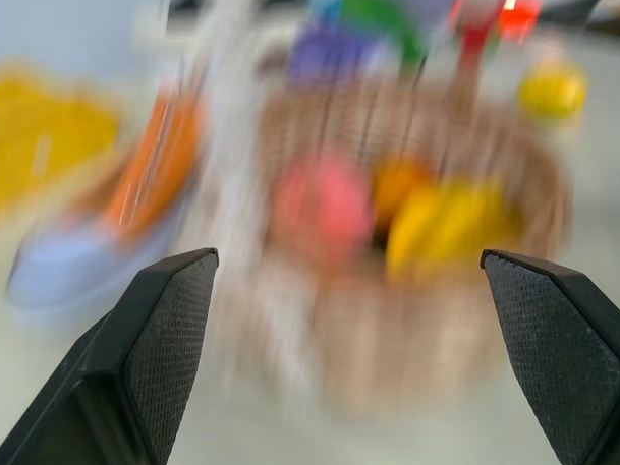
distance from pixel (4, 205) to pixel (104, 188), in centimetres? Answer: The distance is about 15.7 cm.
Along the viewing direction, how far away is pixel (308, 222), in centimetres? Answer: About 25.7 cm.
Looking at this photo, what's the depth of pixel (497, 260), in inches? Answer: Around 4.0 in.
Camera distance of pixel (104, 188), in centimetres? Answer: 27.3 cm or so.
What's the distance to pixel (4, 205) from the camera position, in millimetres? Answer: Somewhere near 357 mm.
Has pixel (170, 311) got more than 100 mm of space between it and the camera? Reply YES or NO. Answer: NO
